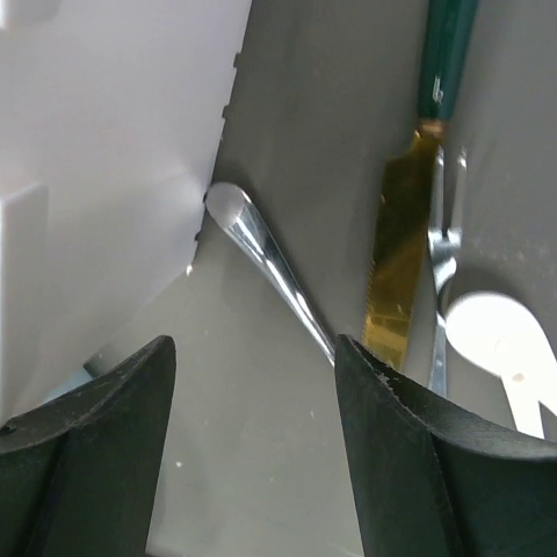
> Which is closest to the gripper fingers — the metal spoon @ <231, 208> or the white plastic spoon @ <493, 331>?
The metal spoon
